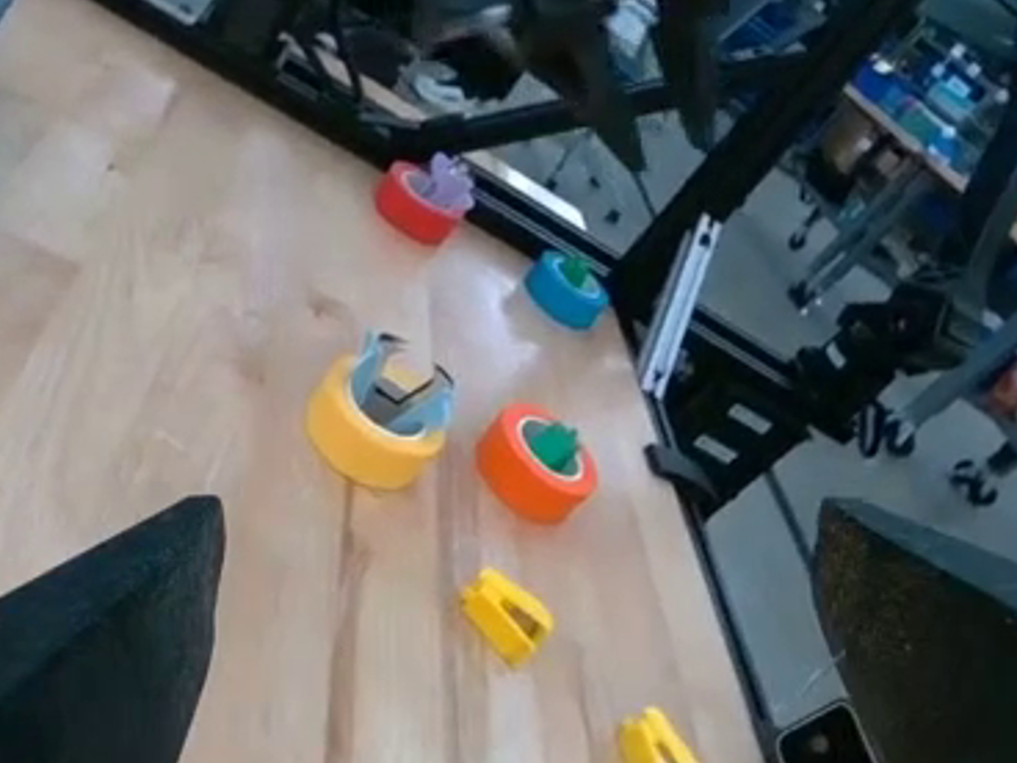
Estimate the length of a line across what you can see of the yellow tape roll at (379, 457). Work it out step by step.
Physical size ≈ 5.9 cm
Opposite edges: (315, 390), (418, 474)
Apparent size = sqrt((418 - 315)^2 + (474 - 390)^2) = 133 px
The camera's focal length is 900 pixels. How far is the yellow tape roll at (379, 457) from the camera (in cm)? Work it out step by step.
Depth = focal length * physical size / apparent size = 900 * 5.9 / 133 = 39.9 cm
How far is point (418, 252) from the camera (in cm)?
61.1
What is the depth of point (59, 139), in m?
0.458
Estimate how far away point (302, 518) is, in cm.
36.3
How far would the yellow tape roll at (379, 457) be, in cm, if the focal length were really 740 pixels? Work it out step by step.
Depth = focal length * physical size / apparent size = 740 * 5.9 / 133 = 32.8 cm
